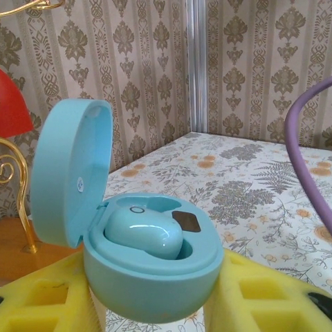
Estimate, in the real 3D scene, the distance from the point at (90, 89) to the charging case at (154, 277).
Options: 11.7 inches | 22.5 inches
22.5 inches

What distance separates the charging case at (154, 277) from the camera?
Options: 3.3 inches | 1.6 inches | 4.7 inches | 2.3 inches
2.3 inches

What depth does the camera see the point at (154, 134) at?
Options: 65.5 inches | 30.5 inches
30.5 inches

